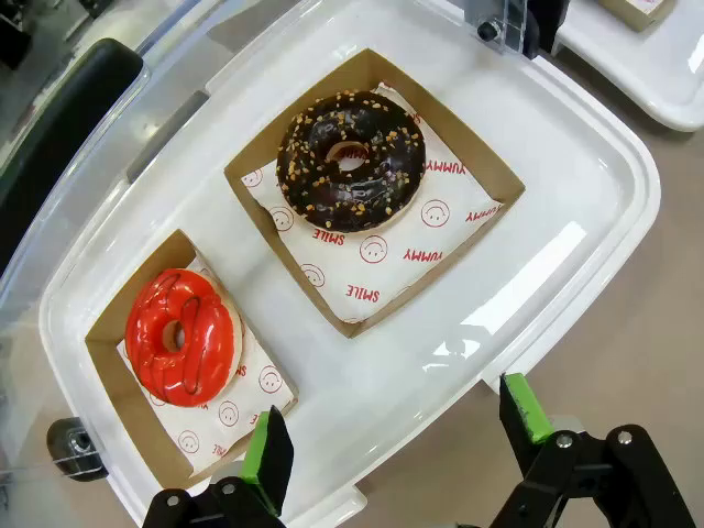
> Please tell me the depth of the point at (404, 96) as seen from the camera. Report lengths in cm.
The point at (404, 96) sits about 23.9 cm away.
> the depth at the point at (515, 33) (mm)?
Looks like 189 mm.
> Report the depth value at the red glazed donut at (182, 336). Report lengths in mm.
Roughly 250 mm.
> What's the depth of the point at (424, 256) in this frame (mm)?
235 mm or so.
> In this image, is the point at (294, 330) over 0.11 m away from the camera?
Yes.
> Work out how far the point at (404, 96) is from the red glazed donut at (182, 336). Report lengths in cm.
My estimate is 21.6 cm.
